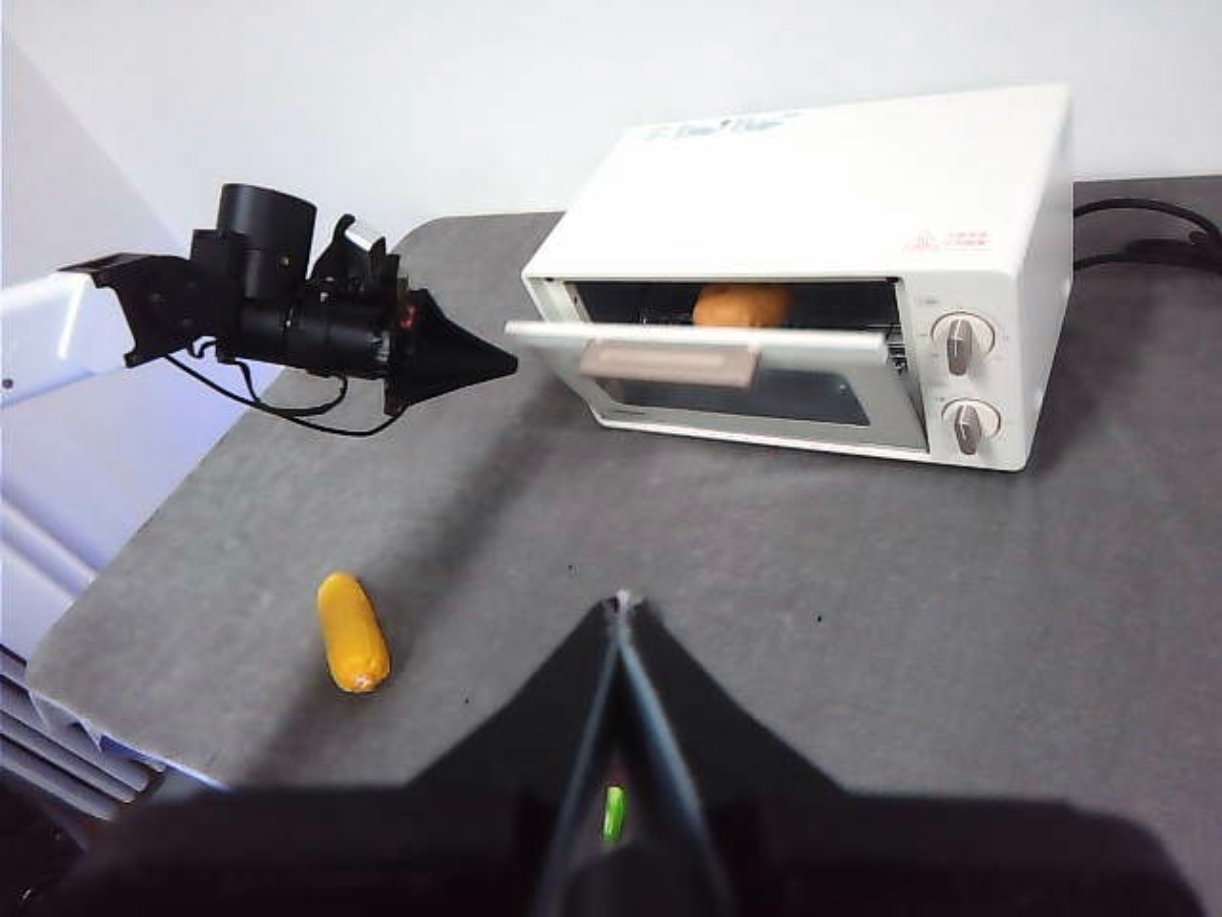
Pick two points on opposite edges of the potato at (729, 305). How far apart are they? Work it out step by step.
Real span ~ 6.7 cm
Endpoints: (696, 304), (789, 307)
Span in the image = sqrt((789 - 696)**2 + (307 - 304)**2) = 93 px
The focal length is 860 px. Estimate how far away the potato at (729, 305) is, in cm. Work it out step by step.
Depth = focal length * real span / span in the image = 860 * 6.7 / 93 = 62.0 cm
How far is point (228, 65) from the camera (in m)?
1.163
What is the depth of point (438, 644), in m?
0.707
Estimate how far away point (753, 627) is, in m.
0.627
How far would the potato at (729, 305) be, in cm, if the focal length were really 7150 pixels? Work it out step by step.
Depth = focal length * real span / span in the image = 7150 * 6.7 / 93 = 515.1 cm
